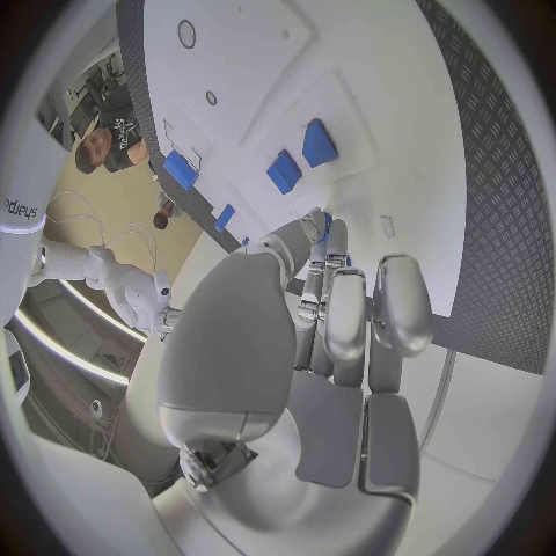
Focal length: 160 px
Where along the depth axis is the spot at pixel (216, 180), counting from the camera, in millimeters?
approximately 220 millimeters
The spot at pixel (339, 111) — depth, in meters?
approximately 0.064 meters
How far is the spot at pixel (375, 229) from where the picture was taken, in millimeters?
approximately 119 millimeters
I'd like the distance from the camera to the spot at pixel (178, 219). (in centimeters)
approximately 223.1 centimeters
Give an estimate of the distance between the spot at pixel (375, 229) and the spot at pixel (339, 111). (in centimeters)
approximately 8.4 centimeters
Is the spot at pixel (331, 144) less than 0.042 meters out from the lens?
no
